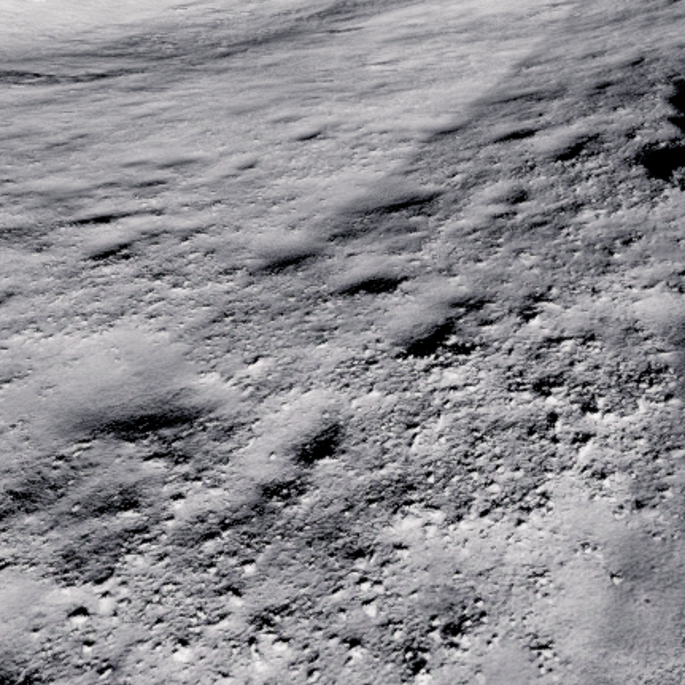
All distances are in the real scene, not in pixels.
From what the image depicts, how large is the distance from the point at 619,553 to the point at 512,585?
64 centimetres

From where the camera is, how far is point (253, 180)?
7.67m

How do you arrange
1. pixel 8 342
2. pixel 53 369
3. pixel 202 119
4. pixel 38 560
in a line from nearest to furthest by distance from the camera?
pixel 38 560 < pixel 53 369 < pixel 8 342 < pixel 202 119

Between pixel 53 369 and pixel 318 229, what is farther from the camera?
pixel 318 229

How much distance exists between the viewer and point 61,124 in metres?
10.7

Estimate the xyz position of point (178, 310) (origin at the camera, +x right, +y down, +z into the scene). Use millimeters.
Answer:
(-1611, -287, 5101)

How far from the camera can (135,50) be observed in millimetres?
16318

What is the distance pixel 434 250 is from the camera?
5457mm

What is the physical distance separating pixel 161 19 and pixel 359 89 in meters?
13.3

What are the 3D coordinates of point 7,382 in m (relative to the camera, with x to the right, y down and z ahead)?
(-2.87, 0.36, 4.39)

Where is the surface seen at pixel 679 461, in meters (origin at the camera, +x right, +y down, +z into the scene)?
(2.11, 0.75, 3.08)

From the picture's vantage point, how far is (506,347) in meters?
4.06

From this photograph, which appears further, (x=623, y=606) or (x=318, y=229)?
(x=318, y=229)

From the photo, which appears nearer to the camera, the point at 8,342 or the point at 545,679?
the point at 545,679

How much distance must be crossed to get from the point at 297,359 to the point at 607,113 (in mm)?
6346

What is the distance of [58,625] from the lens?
2668mm

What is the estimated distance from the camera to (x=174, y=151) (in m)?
8.88

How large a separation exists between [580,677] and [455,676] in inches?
23.7

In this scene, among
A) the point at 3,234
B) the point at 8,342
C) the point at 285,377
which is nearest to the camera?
the point at 285,377

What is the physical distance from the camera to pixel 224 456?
3545 millimetres

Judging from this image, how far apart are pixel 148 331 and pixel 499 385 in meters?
3.22

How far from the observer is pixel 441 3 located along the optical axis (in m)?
15.6

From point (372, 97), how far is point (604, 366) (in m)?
7.99
